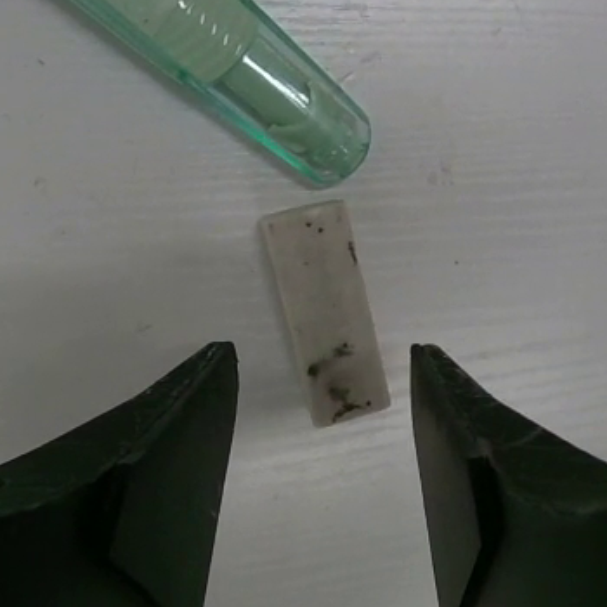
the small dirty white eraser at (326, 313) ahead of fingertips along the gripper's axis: 0.017m
